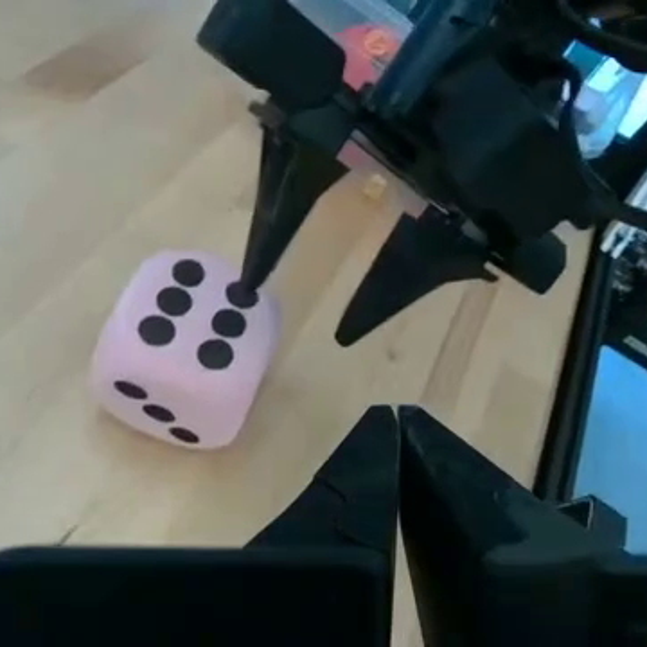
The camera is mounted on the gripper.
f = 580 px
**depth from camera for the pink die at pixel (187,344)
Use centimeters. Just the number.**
28.1

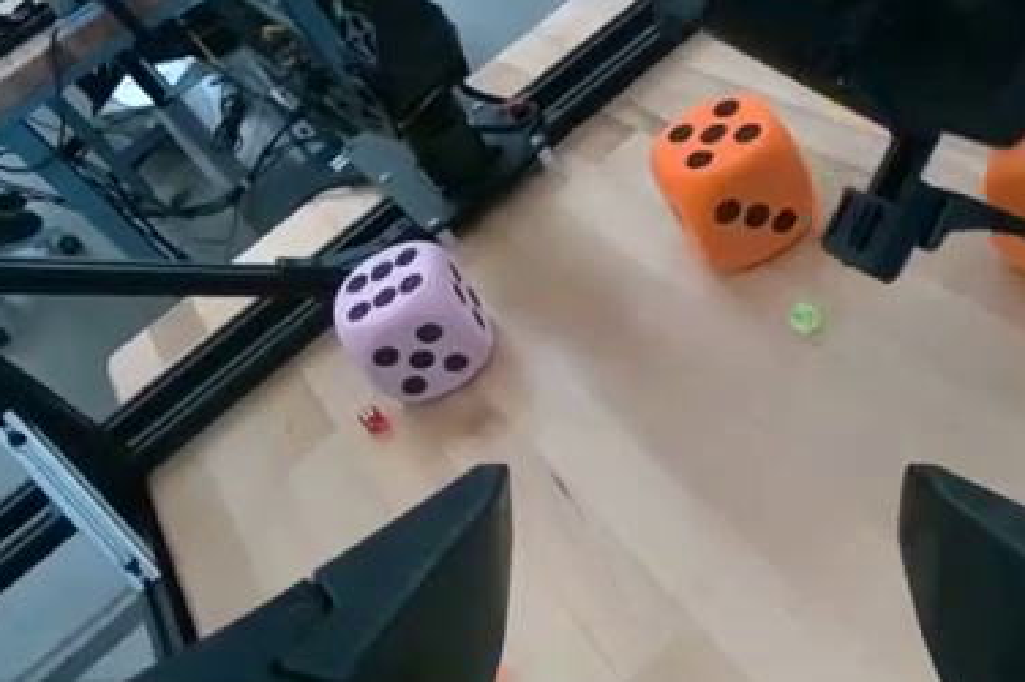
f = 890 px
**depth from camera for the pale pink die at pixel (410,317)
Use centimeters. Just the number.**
55.8

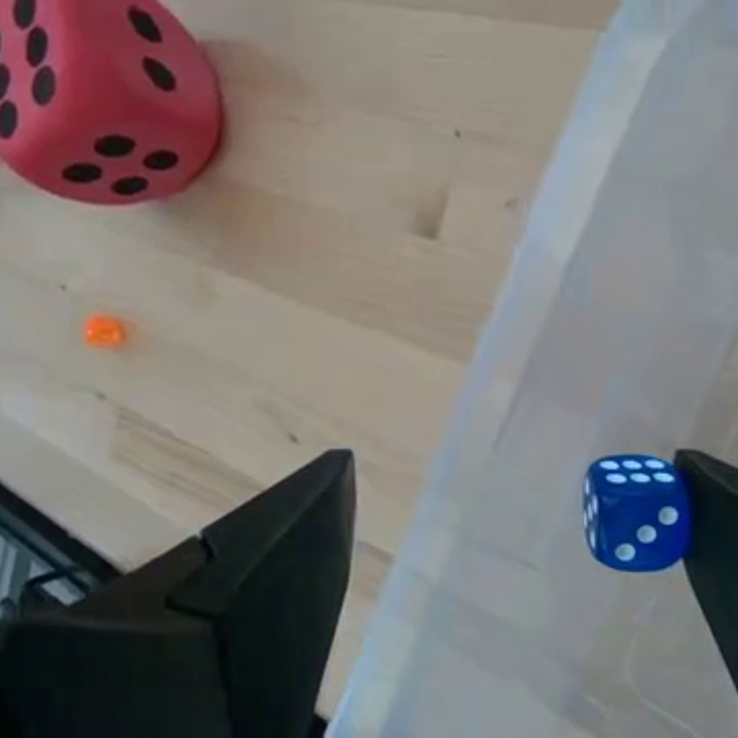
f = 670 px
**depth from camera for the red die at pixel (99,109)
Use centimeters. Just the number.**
28.6

